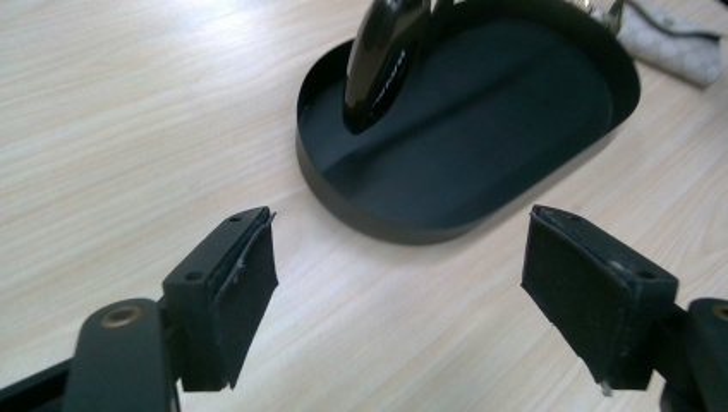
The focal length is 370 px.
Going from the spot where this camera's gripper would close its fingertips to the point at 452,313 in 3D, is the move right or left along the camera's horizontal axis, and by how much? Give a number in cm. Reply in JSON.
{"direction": "right", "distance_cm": 4.2}

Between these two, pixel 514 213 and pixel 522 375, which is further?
pixel 514 213

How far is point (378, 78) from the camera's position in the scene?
184 mm

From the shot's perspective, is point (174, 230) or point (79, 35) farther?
point (79, 35)

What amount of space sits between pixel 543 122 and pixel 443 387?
0.215 m

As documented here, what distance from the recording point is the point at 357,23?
1.029 feet

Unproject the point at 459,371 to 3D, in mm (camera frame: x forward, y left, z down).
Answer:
(202, -53, 91)

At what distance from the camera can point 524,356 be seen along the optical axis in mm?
211

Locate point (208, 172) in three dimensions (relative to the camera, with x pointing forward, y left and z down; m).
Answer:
(0.230, 0.095, -0.020)

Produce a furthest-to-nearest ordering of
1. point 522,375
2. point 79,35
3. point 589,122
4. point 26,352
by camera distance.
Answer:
point 589,122
point 79,35
point 522,375
point 26,352

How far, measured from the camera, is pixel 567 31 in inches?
13.28

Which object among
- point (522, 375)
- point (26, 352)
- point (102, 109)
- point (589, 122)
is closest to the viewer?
point (26, 352)

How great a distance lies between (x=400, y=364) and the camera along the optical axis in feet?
0.651

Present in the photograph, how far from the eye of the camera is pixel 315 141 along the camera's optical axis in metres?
0.250

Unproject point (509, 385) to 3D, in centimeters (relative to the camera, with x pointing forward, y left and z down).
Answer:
(20.3, -8.1, 9.9)

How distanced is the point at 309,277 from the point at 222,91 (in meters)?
0.146

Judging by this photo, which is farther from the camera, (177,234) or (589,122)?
(589,122)

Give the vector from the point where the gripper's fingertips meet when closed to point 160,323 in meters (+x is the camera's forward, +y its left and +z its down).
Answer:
(-0.050, 0.045, 0.014)

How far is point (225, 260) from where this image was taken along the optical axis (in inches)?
2.91

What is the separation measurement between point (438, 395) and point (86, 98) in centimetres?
28.0

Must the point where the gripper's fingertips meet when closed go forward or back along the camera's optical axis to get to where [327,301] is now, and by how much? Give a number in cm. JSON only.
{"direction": "forward", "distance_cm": 9.5}

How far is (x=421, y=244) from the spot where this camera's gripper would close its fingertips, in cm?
12.0

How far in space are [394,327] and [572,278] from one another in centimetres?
13.9

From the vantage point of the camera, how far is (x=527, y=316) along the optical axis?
0.729 feet

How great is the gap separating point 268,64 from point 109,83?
107mm

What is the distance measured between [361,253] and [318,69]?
0.126m

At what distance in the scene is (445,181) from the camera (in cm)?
25.5
